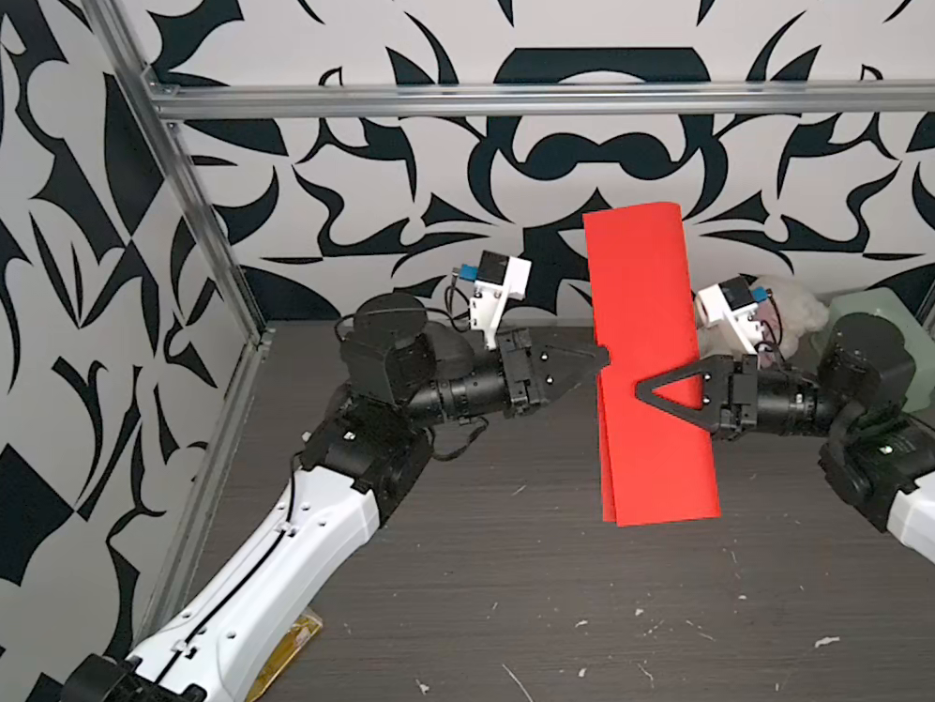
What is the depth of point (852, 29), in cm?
88.8
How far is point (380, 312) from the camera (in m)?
0.55
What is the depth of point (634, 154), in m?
1.02
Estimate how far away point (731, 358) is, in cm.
61.8
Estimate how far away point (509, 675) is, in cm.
86.0
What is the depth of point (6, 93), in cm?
71.7
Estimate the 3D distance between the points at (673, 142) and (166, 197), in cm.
72.5
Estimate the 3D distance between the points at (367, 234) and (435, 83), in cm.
28.3
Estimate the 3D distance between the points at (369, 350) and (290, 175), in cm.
63.8
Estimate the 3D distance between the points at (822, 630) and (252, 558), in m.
0.69
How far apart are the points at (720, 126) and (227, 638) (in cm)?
87.6
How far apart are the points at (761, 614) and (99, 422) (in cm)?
85.8
